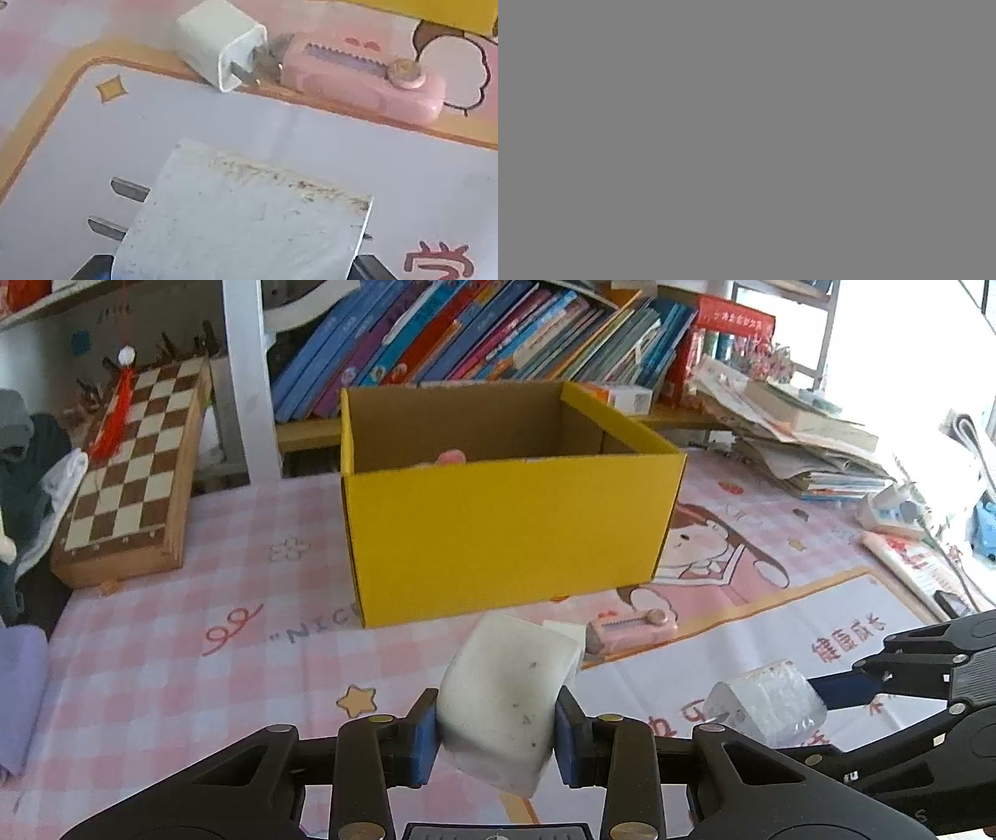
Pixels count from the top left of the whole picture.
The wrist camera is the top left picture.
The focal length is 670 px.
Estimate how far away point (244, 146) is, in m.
0.265
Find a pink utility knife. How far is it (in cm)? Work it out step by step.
Position in the image: (360, 75)
Edges: (259, 50), (443, 100)
Size in pixels = sqrt((443 - 259)^2 + (100 - 50)^2) = 191 px
Actual size: about 7.9 cm
Depth = focal length * actual size / size in pixels = 670 * 7.9 / 191 = 27.7 cm
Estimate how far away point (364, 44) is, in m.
0.302
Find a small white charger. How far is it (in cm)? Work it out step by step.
Position in the image: (222, 44)
Edges: (180, 16), (252, 65)
Size in pixels = sqrt((252 - 180)^2 + (65 - 16)^2) = 87 px
Actual size: about 3.7 cm
Depth = focal length * actual size / size in pixels = 670 * 3.7 / 87 = 28.5 cm
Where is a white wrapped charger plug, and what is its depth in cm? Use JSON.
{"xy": [244, 241], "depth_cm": 13.2}
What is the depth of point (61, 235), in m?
0.240
